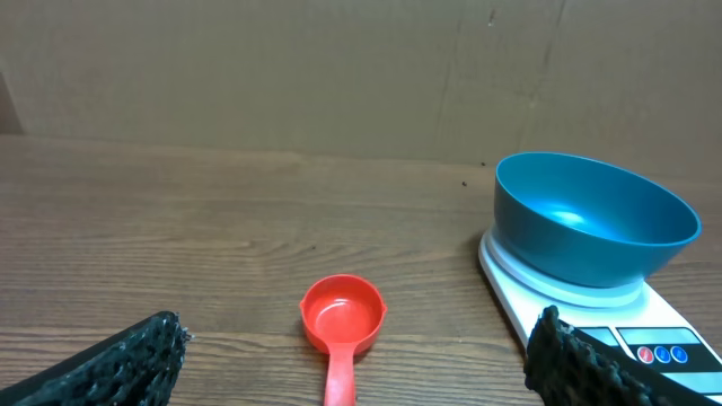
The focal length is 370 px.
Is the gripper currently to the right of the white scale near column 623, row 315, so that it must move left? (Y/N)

N

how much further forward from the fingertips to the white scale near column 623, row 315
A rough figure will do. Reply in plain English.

The approach depth from the fingertips to the white scale near column 623, row 315 is about 17 cm.

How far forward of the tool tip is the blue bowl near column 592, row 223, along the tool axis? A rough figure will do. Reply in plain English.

The blue bowl near column 592, row 223 lies ahead of the gripper tips, along the gripper axis, by 28 cm.

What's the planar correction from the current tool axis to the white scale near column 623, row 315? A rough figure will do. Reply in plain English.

The sideways and vertical offset from the gripper's axis to the white scale near column 623, row 315 is 22 cm right and 15 cm down.

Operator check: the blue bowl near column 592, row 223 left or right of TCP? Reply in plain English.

From the hand's current position, the blue bowl near column 592, row 223 is to the right.

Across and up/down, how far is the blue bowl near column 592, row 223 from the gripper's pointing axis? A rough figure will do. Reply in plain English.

To center the blue bowl near column 592, row 223 on the tool axis, the gripper moves 25 cm right and 12 cm down.

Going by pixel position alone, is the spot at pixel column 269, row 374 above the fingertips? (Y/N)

N.

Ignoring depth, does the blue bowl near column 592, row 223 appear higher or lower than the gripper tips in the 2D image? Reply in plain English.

In the 2D image, the blue bowl near column 592, row 223 appears higher than the gripper tips.

